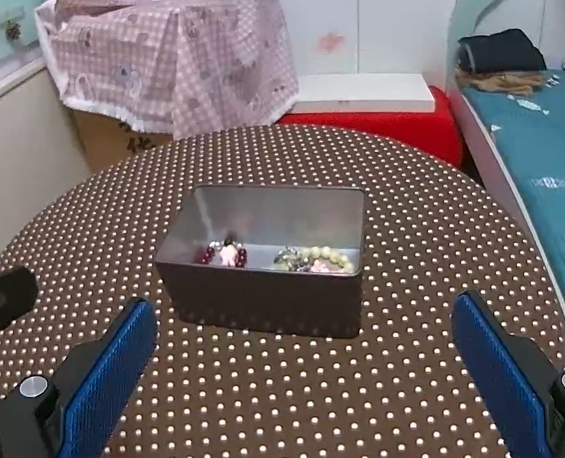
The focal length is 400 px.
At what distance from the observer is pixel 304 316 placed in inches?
10.92

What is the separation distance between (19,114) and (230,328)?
954 millimetres

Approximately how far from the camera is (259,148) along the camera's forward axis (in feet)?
1.694

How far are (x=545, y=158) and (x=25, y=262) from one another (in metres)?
1.149

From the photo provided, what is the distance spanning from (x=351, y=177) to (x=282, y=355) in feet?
0.760

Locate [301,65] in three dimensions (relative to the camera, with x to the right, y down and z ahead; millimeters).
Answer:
(78, -689, 1609)

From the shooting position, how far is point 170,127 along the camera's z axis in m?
0.993

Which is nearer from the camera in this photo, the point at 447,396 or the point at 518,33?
the point at 447,396

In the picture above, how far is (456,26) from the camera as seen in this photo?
1.368 meters

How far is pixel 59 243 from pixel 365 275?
0.329 meters

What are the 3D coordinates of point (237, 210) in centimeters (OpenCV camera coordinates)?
(-3.9, -1.6, 35.0)

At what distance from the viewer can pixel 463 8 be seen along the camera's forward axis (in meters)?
1.316

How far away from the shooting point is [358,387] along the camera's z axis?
25.6 cm

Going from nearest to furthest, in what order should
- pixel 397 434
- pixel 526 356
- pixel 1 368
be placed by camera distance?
pixel 526 356 < pixel 397 434 < pixel 1 368

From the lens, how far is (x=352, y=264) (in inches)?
13.27

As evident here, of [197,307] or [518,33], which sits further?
[518,33]

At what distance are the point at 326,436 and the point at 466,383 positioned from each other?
0.329 feet

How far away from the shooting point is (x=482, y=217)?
368mm

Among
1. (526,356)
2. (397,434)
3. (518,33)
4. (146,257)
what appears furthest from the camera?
(518,33)

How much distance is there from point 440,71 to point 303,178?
55.27 inches

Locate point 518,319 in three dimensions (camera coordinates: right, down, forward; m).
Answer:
(0.181, 0.074, 0.271)

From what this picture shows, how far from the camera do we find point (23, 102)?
89.0cm
